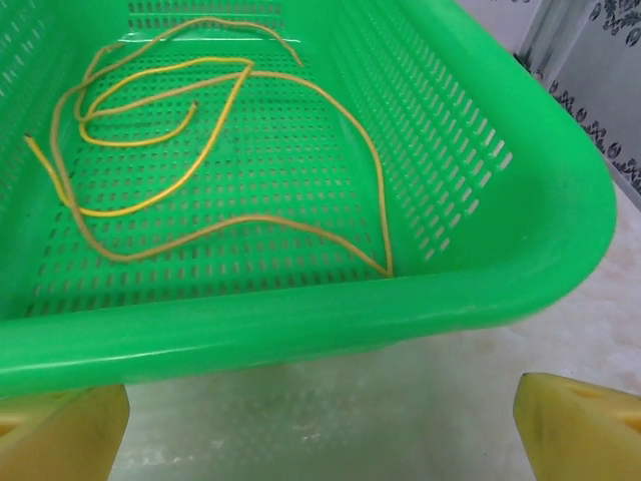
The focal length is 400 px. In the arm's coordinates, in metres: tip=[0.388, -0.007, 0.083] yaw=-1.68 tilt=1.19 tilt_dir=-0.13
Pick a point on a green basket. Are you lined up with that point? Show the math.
Green basket: pixel (502, 195)
Where the gripper would land, going straight down: (323, 393)
Error right in the picture ≈ 0.066 m
Error up in the picture ≈ 0.072 m
Picture right, in the arm's axes = (cos(yaw), sin(yaw)) = (cos(-1.68), sin(-1.68)) = (-0.109, -0.994)
Picture up, in the arm's axes = (-sin(yaw), cos(yaw)) = (0.994, -0.109)
Move = error right × picture right + error up × picture up = 0.066 × (-0.109, -0.994) + 0.072 × (0.994, -0.109) = (0.064, -0.073) m
New position = tip + move = (0.388, -0.007) + (0.064, -0.073) = (0.452, -0.080) m
Length of the move = √(0.064² + (-0.073)²) = 0.097 m
Lined up (within 0.02 m)? 0.097 ≥ 0.02, so no
